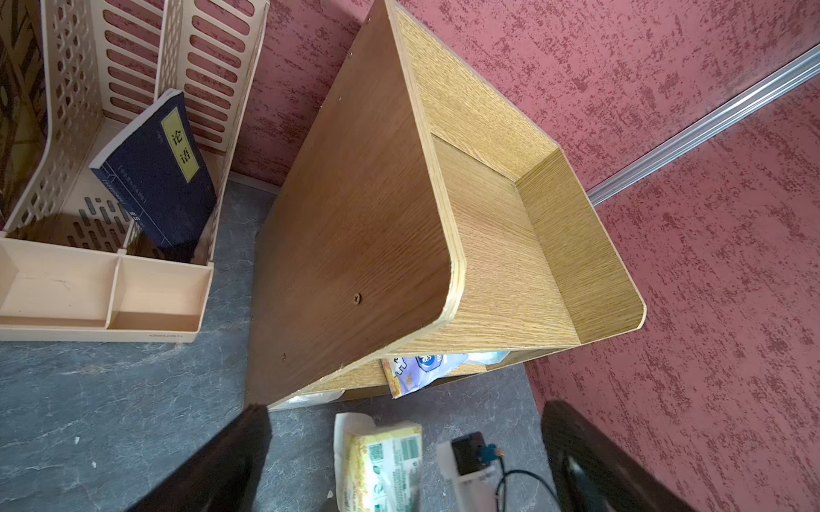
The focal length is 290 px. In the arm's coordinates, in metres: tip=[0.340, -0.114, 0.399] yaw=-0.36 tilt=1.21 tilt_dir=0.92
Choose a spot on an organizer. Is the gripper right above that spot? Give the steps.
Organizer: at (89, 285)
Where the gripper would land: (210, 464)
Error right in the image ≈ -0.179 m
Error up in the image ≈ 0.150 m
Image right, in the arm's axes = (cos(yaw), sin(yaw)) = (cos(-0.36), sin(-0.36)) = (0.936, -0.352)
Image up, in the arm's axes = (-sin(yaw), cos(yaw)) = (0.352, 0.936)
Move = error right × image right + error up × image up = -0.179 × (0.936, -0.352) + 0.150 × (0.352, 0.936) = (-0.115, 0.203) m
New position = tip + move = (0.340, -0.114) + (-0.115, 0.203) = (0.225, 0.089) m
Length of the move = √((-0.115)² + 0.203²) = 0.233 m
Lined up (within 0.02 m)? 0.233 ≥ 0.02, so no
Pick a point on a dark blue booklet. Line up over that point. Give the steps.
Dark blue booklet: at (149, 166)
Where the gripper would land: (210, 464)
Error right in the image ≈ -0.169 m
Error up in the image ≈ 0.247 m
Image right, in the arm's axes = (cos(yaw), sin(yaw)) = (cos(-0.36), sin(-0.36)) = (0.936, -0.352)
Image up, in the arm's axes = (-sin(yaw), cos(yaw)) = (0.352, 0.936)
Move = error right × image right + error up × image up = -0.169 × (0.936, -0.352) + 0.247 × (0.352, 0.936) = (-0.071, 0.291) m
New position = tip + move = (0.340, -0.114) + (-0.071, 0.291) = (0.269, 0.177) m
Length of the move = √((-0.071)² + 0.291²) = 0.300 m
Lined up already (within 0.02 m)? 0.300 ≥ 0.02, so no
